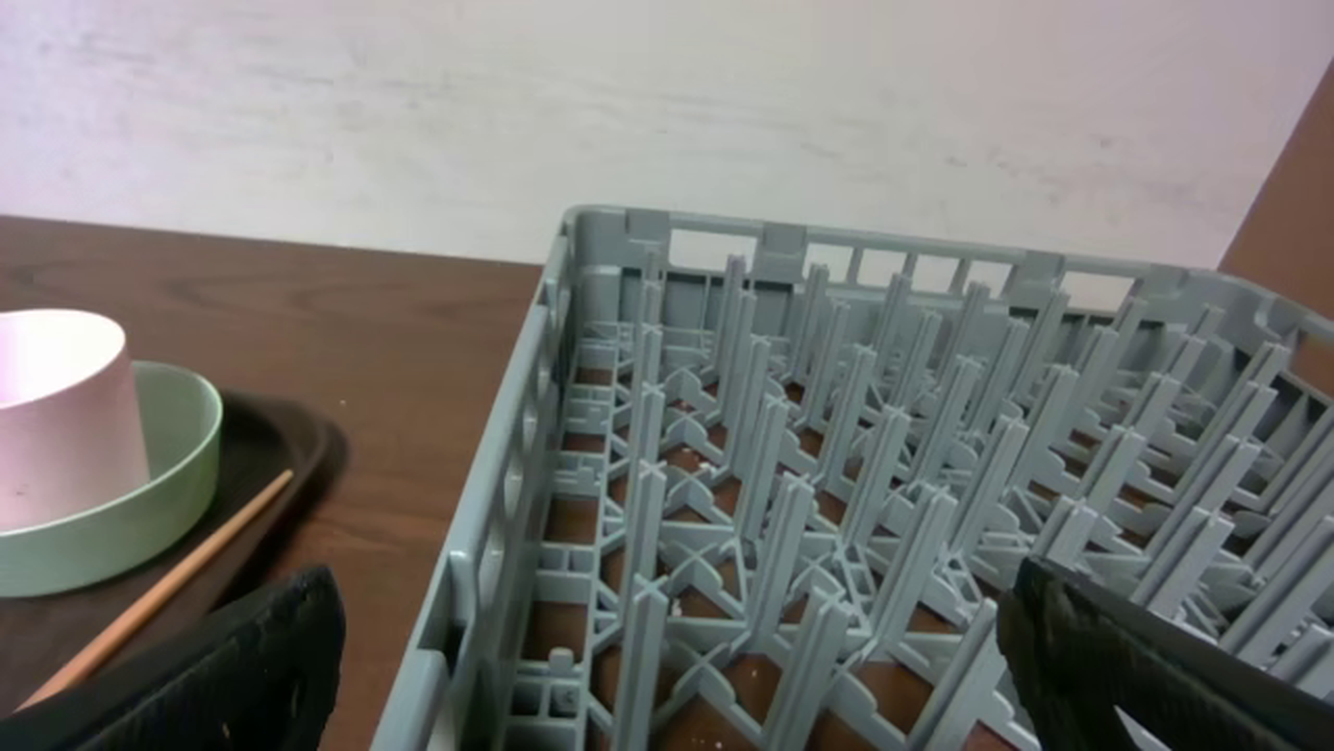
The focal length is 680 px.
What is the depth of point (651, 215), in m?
0.462
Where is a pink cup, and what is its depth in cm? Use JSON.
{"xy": [71, 430], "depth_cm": 24.7}
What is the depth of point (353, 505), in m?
0.329
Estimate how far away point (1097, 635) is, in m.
0.076
